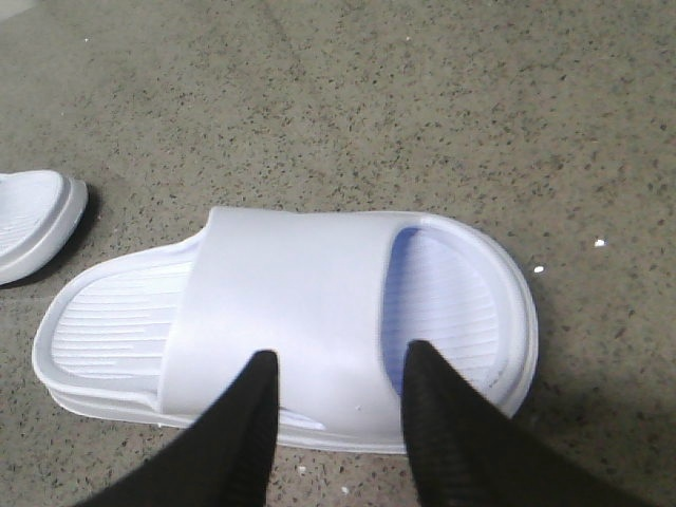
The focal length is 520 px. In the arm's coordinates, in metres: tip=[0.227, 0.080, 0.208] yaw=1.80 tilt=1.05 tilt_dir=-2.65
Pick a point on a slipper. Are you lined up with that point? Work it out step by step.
Slipper: pixel (144, 338)
Where the gripper would land, going straight down: (450, 466)
Offset right in the image ≈ -0.125 m
Offset up in the image ≈ 0.063 m
Image right, in the arm's axes = (cos(yaw), sin(yaw)) = (cos(1.80), sin(1.80)) = (-0.227, 0.974)
Image up, in the arm's axes = (-sin(yaw), cos(yaw)) = (-0.974, -0.227)
Move = offset right · image right + offset up · image up = -0.125 · (-0.227, 0.974) + 0.063 · (-0.974, -0.227) = (-0.033, -0.136) m
Target = tip + move = (0.227, 0.080) + (-0.033, -0.136) = (0.194, -0.056) m
Distance to move = √((-0.033)² + (-0.136)²) = 0.140 m
Lined up (within 0.02 m)? 0.140 ≥ 0.02, so no
